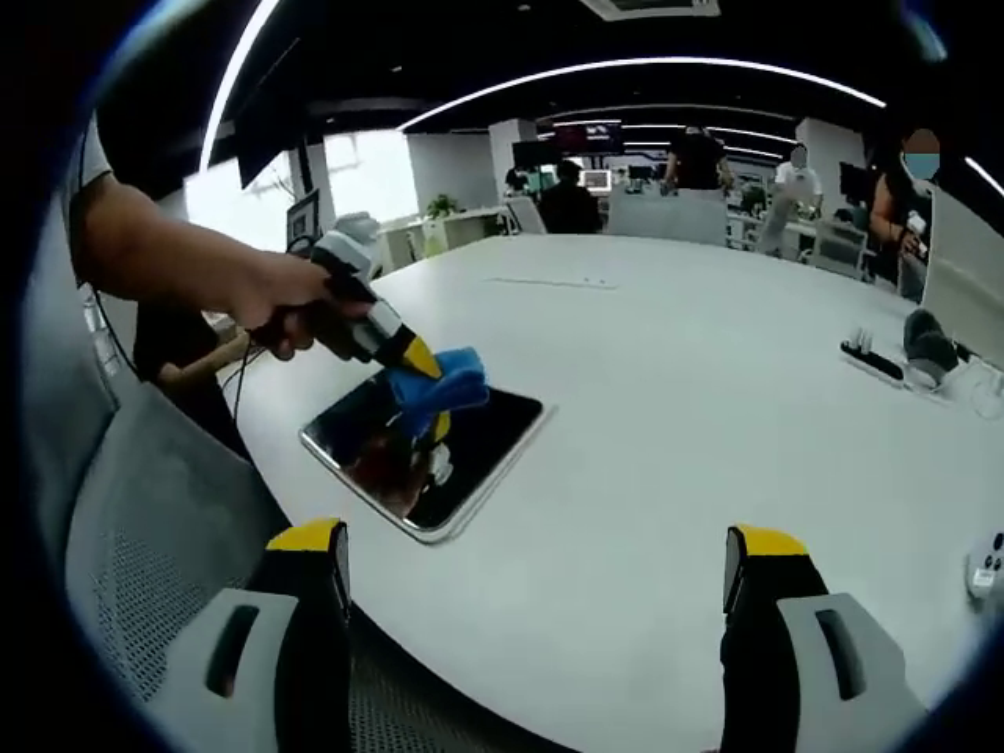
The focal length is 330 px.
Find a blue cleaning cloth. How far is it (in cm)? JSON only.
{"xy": [424, 396], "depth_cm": 29.5}
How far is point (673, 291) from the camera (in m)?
0.50
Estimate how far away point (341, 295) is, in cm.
26.6
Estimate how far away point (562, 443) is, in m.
0.25
